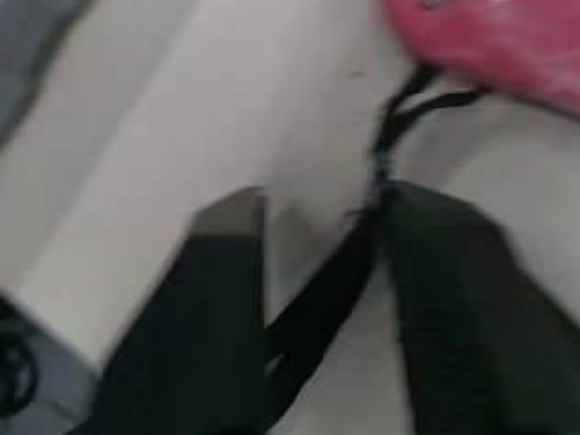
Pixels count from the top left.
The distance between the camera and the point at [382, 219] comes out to 94 mm.
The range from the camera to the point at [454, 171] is 108 mm.
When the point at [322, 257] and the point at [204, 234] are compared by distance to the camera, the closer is the point at [204, 234].
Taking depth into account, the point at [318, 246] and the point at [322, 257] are 2 mm apart.
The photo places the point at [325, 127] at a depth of 114 mm.
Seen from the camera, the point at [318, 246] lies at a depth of 111 mm.
